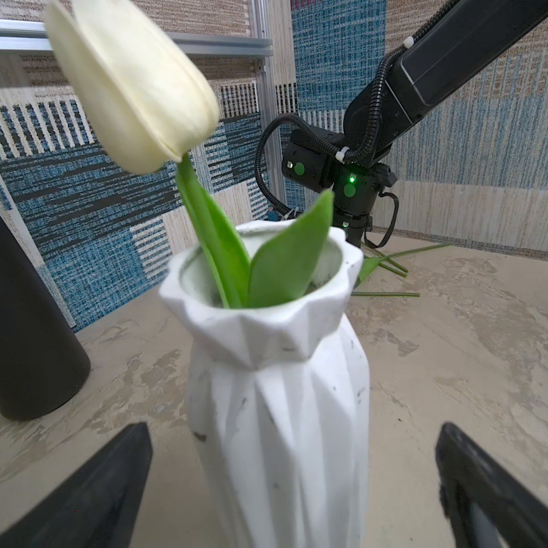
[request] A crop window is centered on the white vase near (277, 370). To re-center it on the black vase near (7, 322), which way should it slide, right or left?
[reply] left
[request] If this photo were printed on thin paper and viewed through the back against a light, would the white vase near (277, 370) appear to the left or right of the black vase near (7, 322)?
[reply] left
